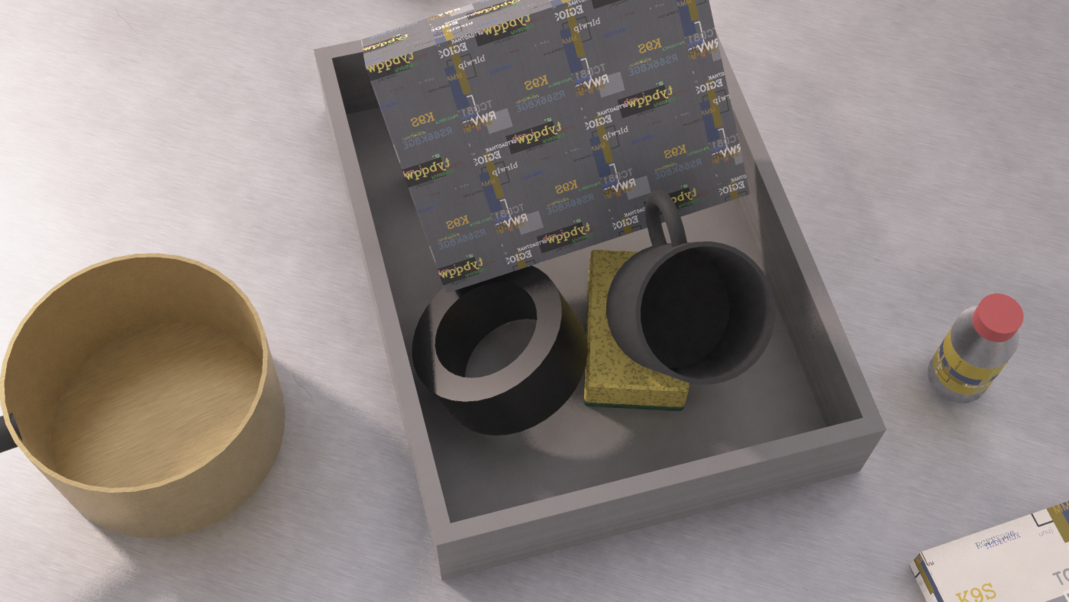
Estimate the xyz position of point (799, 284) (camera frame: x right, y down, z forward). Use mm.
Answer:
(185, -11, 940)

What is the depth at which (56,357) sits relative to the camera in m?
0.931

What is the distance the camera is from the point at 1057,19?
1.137m

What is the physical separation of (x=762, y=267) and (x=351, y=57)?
0.347 metres

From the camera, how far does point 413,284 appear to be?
3.288 feet

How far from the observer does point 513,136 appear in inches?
34.47

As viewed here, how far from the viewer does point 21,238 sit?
1019 millimetres

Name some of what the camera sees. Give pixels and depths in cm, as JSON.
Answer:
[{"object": "box", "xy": [553, 124], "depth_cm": 87.6}]

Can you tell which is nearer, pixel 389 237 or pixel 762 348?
pixel 762 348

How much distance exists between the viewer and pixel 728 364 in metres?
0.869

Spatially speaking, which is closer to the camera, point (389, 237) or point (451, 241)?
point (451, 241)

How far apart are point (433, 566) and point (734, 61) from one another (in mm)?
487

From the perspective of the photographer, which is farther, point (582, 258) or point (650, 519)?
point (582, 258)

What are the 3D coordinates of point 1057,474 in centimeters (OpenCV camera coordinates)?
(36.6, 12.2, 94.2)

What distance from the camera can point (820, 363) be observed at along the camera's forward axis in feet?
3.068

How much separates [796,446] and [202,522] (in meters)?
0.398

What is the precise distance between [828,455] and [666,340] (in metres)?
0.133

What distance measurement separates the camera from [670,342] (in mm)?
927
